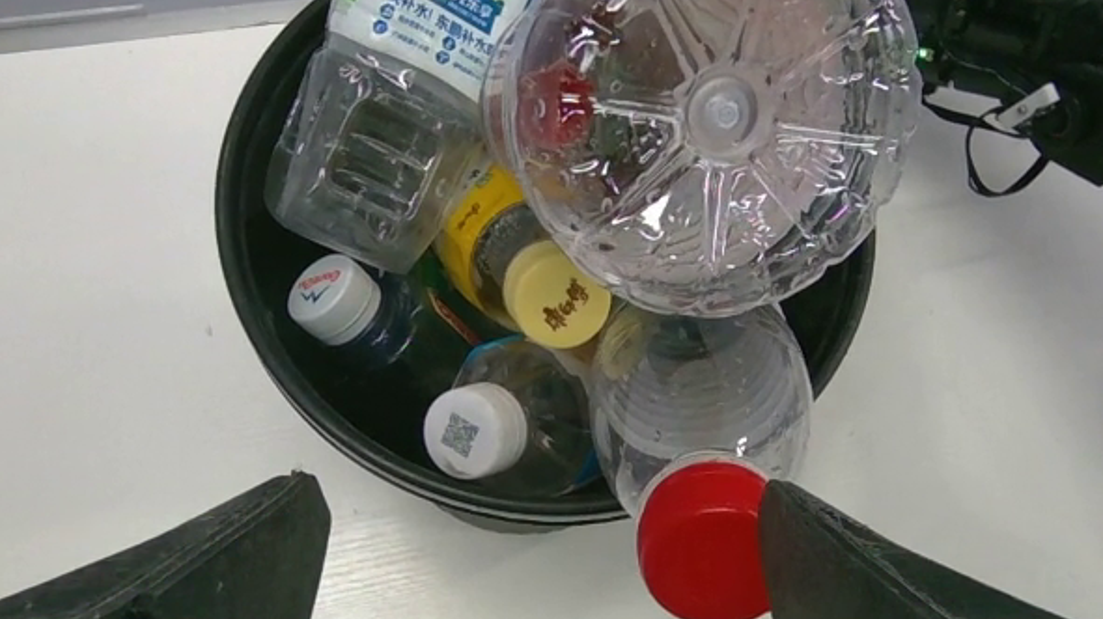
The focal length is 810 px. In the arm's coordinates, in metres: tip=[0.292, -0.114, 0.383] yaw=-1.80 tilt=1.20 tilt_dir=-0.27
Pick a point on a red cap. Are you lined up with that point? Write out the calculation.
Red cap: pixel (702, 543)
Where the gripper would land if it went straight down: (506, 608)
Gap right in the picture ~ 0.034 m
Gap up in the picture ~ -0.008 m, ignoring height (the point only appears above the landing spot because of the viewpoint)
Picture right, in the arm's axes = (cos(yaw), sin(yaw)) = (cos(-1.80), sin(-1.80)) = (-0.227, -0.974)
Picture up, in the arm's axes = (-sin(yaw), cos(yaw)) = (0.974, -0.227)
Move = gap right * picture right + gap up * picture up = 0.034 * (-0.227, -0.974) + (-0.008) * (0.974, -0.227) = (-0.016, -0.031) m
New position = tip + move = (0.292, -0.114) + (-0.016, -0.031) = (0.276, -0.145) m
Length of the move = sqrt((-0.016)**2 + (-0.031)**2) = 0.035 m
Lined up (within 0.02 m)? 0.035 >= 0.02, so no
